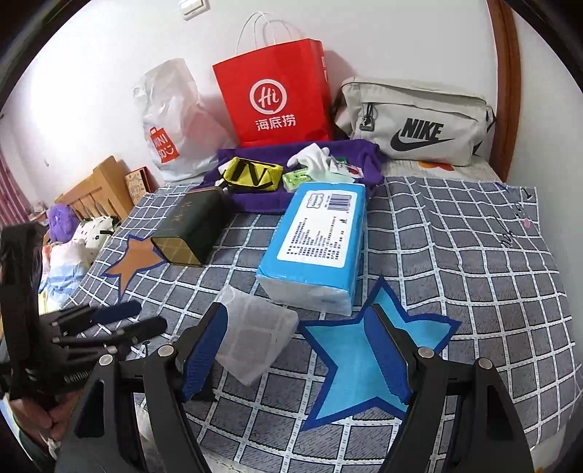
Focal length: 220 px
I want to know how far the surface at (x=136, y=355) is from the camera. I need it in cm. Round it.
About 21 cm

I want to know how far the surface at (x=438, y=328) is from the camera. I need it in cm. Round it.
About 17 cm

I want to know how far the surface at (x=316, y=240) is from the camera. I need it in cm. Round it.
About 22 cm

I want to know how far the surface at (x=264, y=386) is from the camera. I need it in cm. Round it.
About 18 cm

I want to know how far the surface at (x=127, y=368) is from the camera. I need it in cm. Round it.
About 6 cm

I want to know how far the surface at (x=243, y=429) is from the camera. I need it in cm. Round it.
About 15 cm

